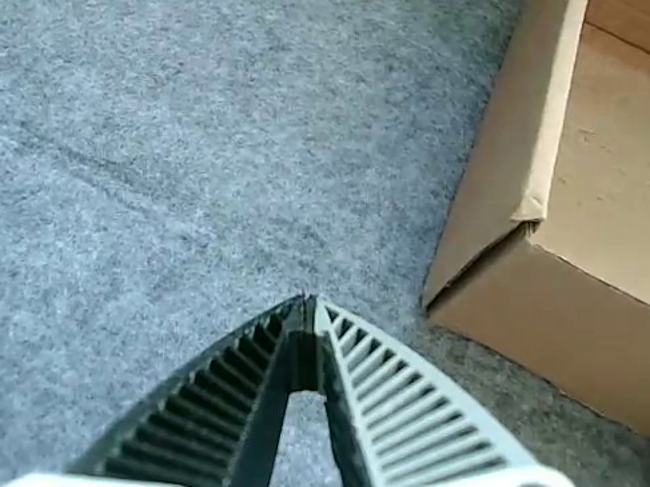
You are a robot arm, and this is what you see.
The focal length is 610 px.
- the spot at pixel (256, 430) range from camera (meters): 0.100
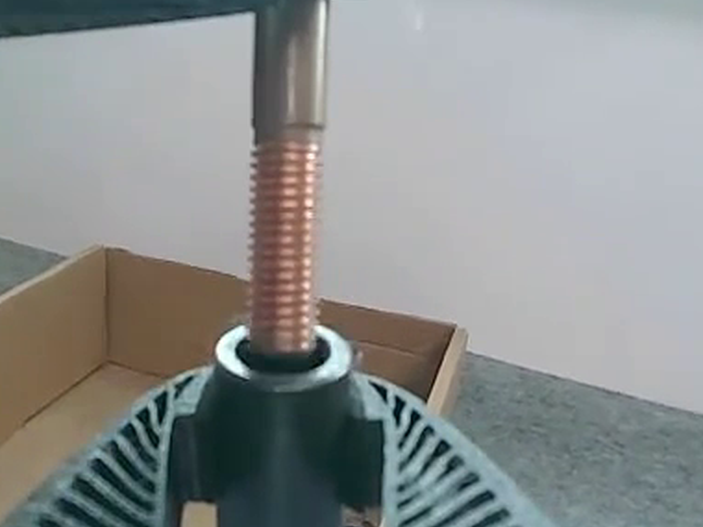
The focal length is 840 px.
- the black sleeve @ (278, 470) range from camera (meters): 0.112
